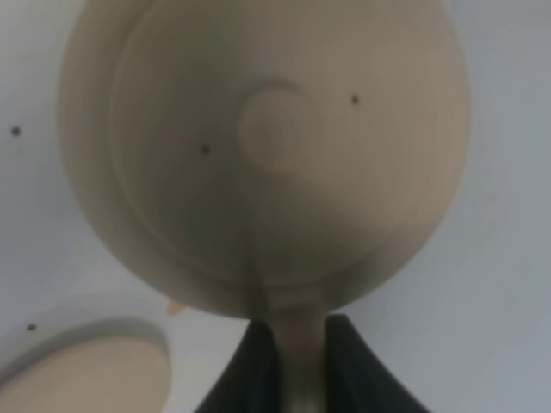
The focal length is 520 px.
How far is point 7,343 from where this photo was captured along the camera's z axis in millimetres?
214

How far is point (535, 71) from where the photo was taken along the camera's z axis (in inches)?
12.02

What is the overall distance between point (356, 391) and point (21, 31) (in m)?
0.146

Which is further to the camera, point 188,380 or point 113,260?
point 188,380

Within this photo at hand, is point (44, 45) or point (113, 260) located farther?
point (113, 260)

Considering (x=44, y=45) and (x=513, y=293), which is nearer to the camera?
(x=44, y=45)

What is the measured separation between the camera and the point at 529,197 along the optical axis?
0.332 metres

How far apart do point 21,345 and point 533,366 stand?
0.331 m

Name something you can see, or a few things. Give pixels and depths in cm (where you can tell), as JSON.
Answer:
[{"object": "wider flat tan disc", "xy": [87, 374], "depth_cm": 25.0}, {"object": "teapot", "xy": [268, 146]}]

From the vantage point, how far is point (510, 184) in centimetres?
33.5

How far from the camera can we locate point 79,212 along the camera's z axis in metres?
0.206

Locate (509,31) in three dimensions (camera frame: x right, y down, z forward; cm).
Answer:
(13.4, -10.2, 30.6)

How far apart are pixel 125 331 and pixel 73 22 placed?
0.151m

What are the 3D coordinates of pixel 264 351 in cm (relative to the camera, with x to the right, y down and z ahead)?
(-0.2, 2.7, 9.8)

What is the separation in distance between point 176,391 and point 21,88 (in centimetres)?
21.3

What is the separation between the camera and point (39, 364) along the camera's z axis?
0.231 metres

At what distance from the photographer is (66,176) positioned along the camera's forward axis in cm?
19.3

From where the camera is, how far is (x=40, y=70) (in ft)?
0.565
